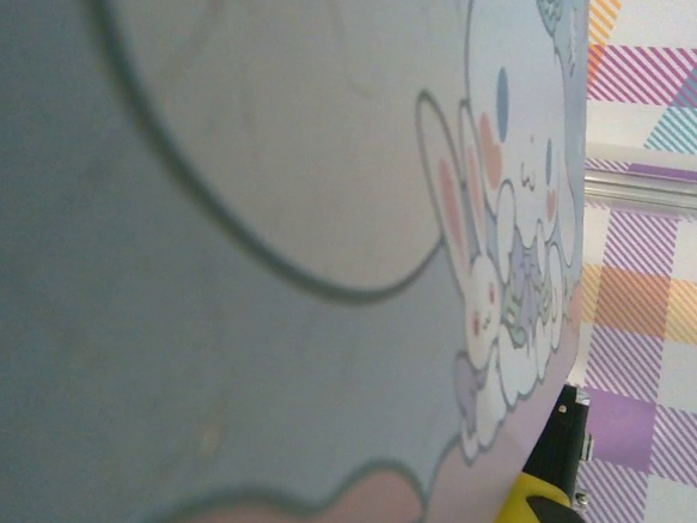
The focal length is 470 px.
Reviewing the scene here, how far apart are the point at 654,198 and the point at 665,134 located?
12.1 cm

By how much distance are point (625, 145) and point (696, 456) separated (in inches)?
16.07

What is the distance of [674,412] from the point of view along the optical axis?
2.010ft

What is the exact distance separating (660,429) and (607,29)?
1.616ft

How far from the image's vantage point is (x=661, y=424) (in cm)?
61.2

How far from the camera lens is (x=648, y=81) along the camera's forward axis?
51.8 cm

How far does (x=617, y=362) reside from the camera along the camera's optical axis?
2.125 ft

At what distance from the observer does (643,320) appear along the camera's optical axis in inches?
25.91

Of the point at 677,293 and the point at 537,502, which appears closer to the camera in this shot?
the point at 537,502

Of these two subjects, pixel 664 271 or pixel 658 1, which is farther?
pixel 664 271

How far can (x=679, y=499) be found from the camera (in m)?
0.581

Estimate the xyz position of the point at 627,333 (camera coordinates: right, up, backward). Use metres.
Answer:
(0.389, -0.100, -0.657)

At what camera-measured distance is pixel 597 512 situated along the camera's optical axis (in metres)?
0.595

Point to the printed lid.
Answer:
(263, 217)

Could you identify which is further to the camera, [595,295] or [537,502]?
[595,295]

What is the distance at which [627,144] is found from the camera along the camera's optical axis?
628 mm

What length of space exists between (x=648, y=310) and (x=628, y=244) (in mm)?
100

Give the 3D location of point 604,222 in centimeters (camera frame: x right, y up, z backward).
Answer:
(38.7, 6.0, -71.4)
